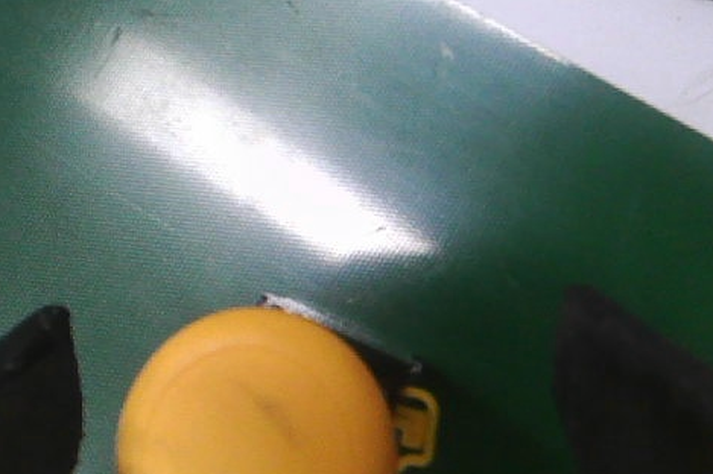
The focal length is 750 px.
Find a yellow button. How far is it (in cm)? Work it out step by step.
Position in the image: (257, 430)
Edge pixels: (120, 420), (391, 420)
Size in pixels = 391 - 120 = 271 px
True size: about 3.7 cm
Distance = focal length * true size / size in pixels = 750 * 3.7 / 271 = 10.2 cm
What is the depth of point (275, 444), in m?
0.098
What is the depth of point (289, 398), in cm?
10.0
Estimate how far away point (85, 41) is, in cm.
19.1
